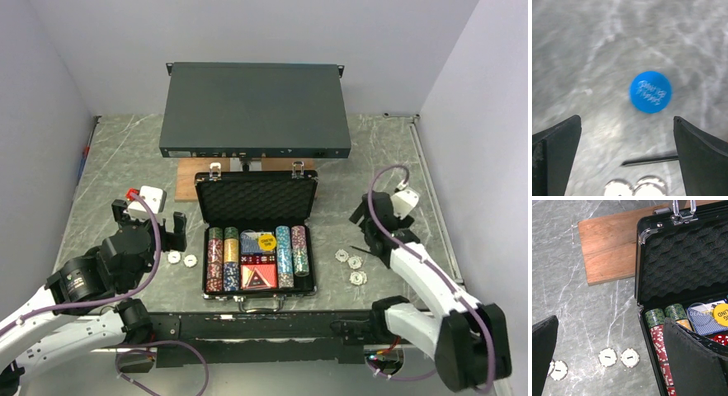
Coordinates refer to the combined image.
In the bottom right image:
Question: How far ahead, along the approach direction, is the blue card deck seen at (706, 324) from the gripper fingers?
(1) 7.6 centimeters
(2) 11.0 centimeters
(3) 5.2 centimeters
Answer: 2

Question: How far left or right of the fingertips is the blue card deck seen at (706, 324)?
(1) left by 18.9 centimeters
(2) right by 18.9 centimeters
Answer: 2

